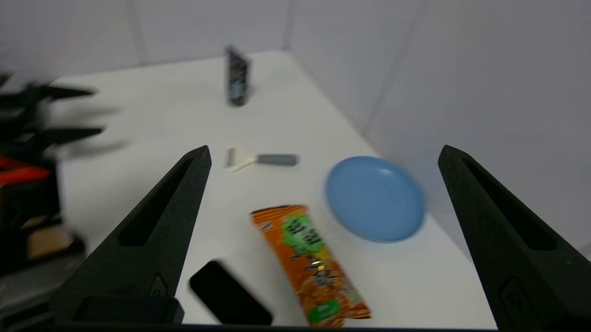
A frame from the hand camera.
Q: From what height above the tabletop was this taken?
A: 46.7 cm
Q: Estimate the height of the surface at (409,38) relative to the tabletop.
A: 25.3 cm
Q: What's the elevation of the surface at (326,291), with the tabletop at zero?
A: 4.7 cm
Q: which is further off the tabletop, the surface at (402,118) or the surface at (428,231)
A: the surface at (402,118)
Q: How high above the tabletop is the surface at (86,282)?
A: 39.7 cm
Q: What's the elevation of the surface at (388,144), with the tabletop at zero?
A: 4.2 cm
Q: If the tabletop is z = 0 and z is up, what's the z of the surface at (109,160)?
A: 0.0 cm
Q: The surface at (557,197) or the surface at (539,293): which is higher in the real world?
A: the surface at (539,293)
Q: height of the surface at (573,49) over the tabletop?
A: 35.6 cm
